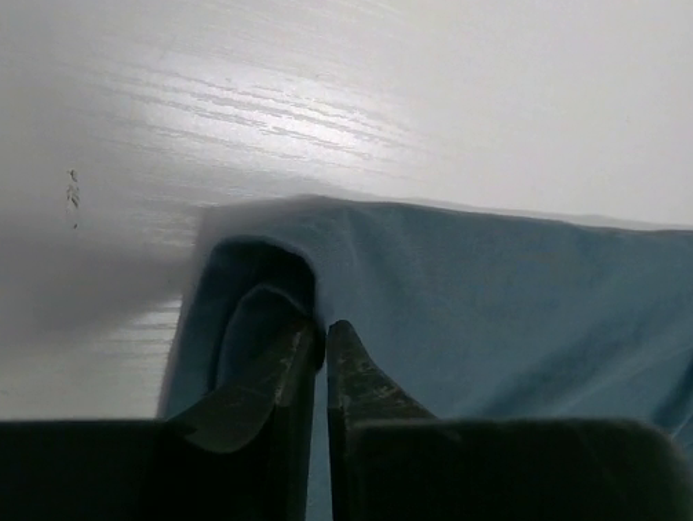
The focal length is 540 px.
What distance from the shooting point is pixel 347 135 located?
17.0cm

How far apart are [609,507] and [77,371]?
14.6 cm

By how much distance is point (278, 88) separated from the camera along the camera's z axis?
0.152m

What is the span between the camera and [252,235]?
0.523 ft

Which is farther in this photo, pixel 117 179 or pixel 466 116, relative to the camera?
pixel 466 116

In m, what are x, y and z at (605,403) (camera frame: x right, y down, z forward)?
(0.161, 0.089, 0.334)

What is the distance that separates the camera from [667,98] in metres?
0.274

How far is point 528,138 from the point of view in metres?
0.222

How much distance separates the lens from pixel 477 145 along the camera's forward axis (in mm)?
206

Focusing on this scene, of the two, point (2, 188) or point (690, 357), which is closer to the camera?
point (2, 188)

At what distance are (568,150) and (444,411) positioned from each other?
0.127 m

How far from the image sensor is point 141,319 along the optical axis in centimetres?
15.1

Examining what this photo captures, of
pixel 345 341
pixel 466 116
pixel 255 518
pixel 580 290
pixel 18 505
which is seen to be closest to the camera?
pixel 18 505

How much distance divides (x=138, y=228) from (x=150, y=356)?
3.9 centimetres

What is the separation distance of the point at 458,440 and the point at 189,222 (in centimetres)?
12.9

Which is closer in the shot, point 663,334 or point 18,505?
point 18,505

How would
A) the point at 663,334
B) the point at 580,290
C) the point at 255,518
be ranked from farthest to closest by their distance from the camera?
the point at 663,334 > the point at 580,290 > the point at 255,518

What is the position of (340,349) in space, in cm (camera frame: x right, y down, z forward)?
(-0.1, 1.8, 11.0)

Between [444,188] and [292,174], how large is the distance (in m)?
0.066

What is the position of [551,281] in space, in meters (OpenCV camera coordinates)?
(0.095, 0.010, 0.249)

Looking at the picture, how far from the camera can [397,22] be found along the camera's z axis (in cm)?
16.7

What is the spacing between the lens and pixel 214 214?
15.4 centimetres
